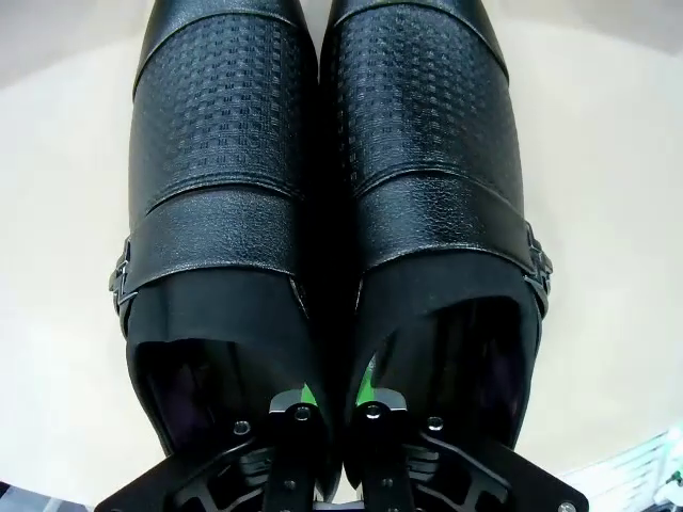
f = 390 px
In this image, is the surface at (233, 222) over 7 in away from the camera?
nope
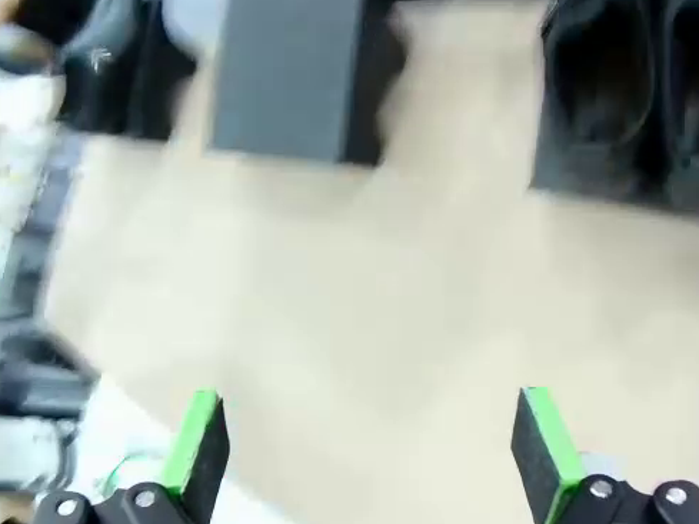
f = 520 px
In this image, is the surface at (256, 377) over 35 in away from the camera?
nope
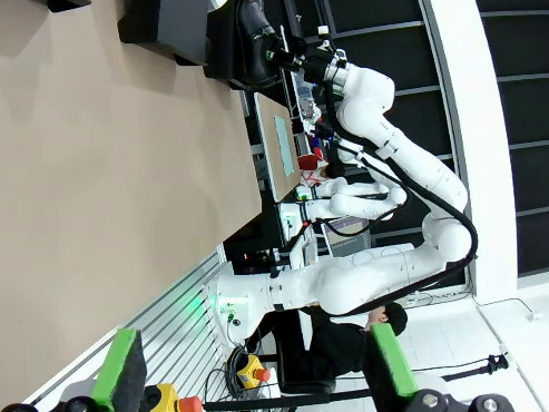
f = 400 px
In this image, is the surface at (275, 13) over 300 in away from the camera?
nope
